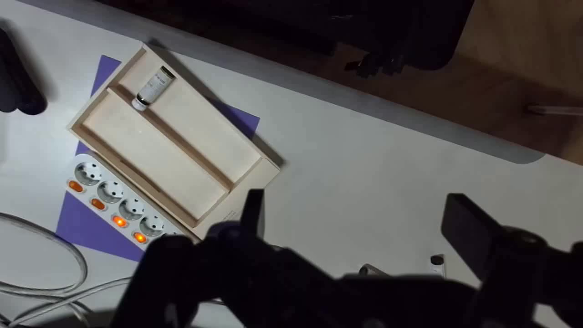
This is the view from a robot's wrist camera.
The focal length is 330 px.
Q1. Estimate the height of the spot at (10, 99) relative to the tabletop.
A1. about 5.1 cm

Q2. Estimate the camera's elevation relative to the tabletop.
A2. about 56.6 cm

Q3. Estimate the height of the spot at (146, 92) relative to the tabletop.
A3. about 2.4 cm

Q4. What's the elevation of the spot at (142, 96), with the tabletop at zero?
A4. about 2.3 cm

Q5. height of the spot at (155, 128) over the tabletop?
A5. about 1.7 cm

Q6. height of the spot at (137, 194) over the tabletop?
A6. about 3.3 cm

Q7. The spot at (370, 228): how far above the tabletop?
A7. about 0.0 cm

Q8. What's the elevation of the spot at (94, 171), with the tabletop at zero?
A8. about 2.9 cm

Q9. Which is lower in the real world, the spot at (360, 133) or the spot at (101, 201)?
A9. the spot at (360, 133)

